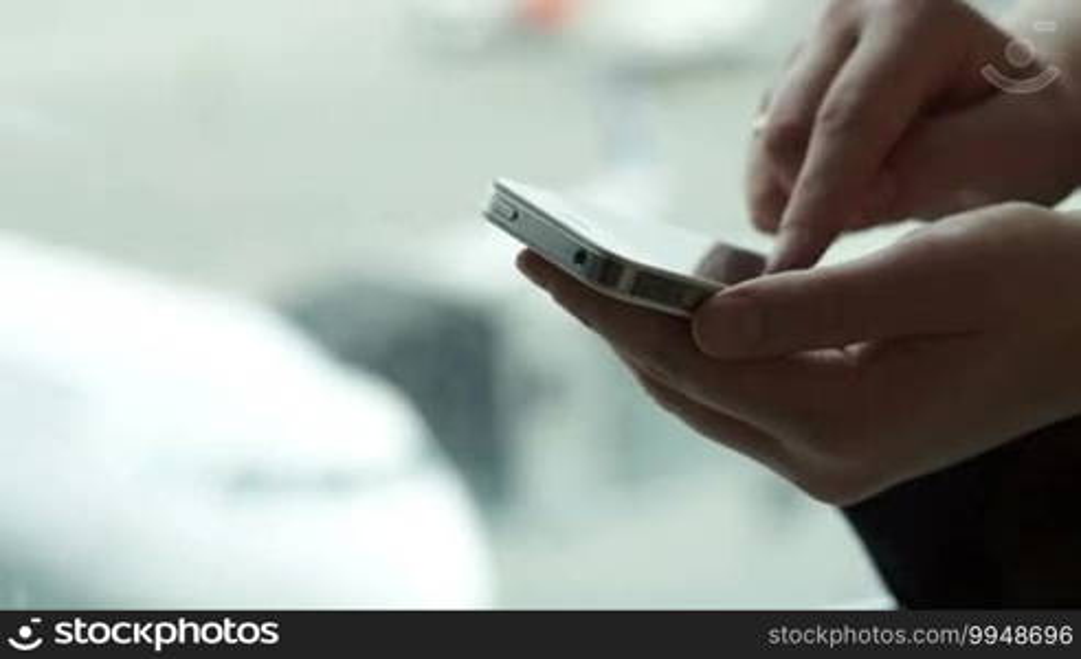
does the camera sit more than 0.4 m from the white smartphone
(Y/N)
Y.
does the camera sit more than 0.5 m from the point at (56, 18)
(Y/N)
Y.
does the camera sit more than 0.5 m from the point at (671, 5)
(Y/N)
Y.
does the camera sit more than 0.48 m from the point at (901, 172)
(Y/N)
Y.
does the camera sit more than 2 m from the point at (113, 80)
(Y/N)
N.
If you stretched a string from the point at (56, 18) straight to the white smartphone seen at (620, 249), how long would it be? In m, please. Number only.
0.286
